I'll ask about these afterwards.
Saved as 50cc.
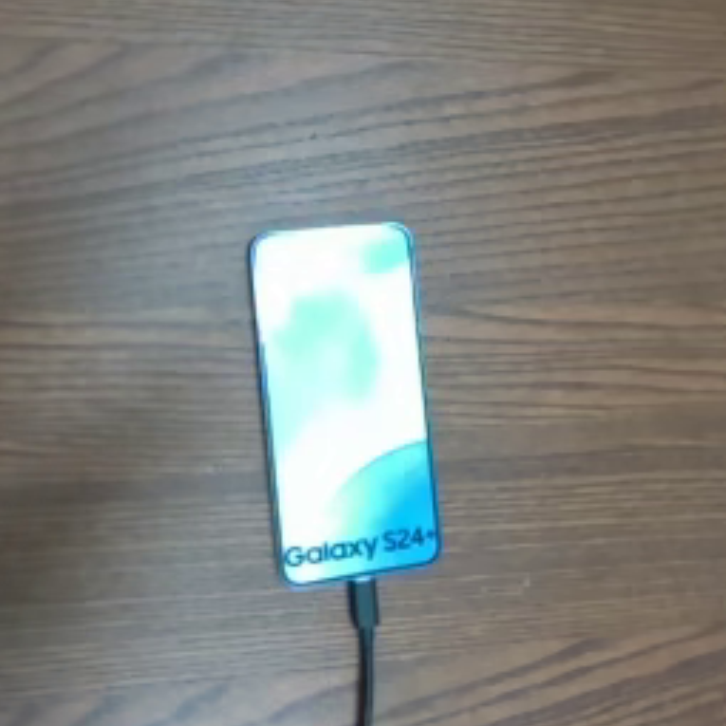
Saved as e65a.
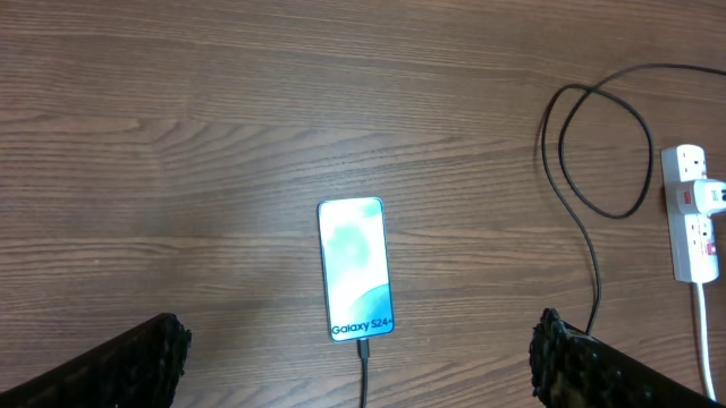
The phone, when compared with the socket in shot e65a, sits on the left.
